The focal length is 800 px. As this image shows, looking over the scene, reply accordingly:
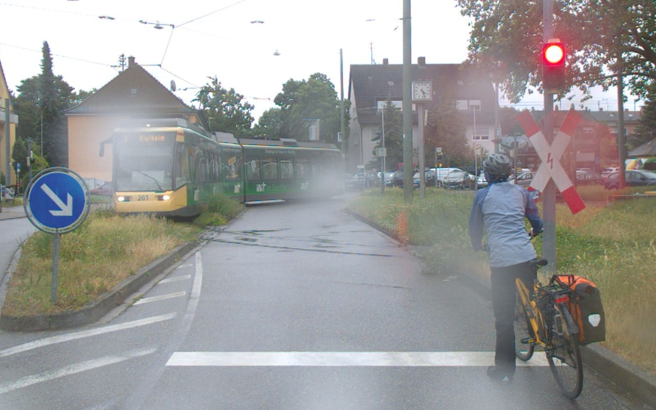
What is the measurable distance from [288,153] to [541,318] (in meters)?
38.1

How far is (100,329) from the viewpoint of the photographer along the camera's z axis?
835 cm

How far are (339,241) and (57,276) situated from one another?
8321 millimetres

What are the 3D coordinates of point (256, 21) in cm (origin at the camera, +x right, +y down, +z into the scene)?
(-216, -525, 2388)

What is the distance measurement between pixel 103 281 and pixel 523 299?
6.23 metres

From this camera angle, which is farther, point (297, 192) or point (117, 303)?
point (297, 192)

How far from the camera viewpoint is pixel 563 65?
126ft

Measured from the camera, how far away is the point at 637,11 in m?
33.8

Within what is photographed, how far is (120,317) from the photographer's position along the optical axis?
8.65m

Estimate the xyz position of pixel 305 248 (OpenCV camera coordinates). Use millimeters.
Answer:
(-460, 858, 16478)

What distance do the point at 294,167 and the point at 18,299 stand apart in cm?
3590

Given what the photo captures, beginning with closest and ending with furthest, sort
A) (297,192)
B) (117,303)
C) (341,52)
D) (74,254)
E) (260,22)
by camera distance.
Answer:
(117,303) < (74,254) < (260,22) < (297,192) < (341,52)

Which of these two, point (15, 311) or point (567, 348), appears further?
point (15, 311)

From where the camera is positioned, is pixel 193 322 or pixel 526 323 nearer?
pixel 526 323

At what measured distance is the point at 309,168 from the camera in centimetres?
4610

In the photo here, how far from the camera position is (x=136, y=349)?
8.69m

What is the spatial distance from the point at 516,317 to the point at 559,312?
443 millimetres

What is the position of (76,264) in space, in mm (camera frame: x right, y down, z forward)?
(-3463, 779, 11067)

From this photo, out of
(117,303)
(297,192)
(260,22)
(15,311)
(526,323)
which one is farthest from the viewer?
(297,192)

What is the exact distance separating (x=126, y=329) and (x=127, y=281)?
259 centimetres

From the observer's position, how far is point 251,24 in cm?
2385

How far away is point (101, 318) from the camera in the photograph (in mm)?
8501

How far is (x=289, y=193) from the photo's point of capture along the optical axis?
43.9m
